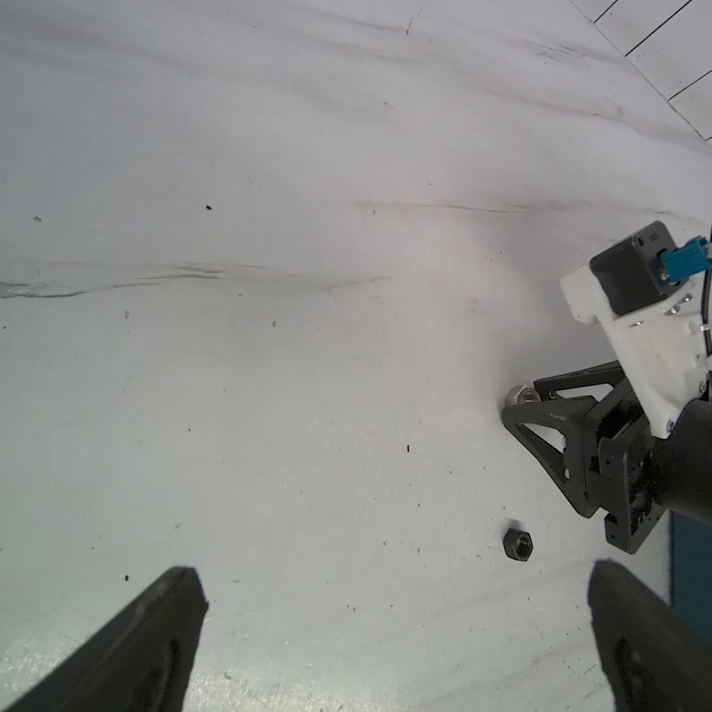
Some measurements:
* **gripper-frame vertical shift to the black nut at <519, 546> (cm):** 15.8 down
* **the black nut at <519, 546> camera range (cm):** 28.7
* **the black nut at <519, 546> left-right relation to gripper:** right
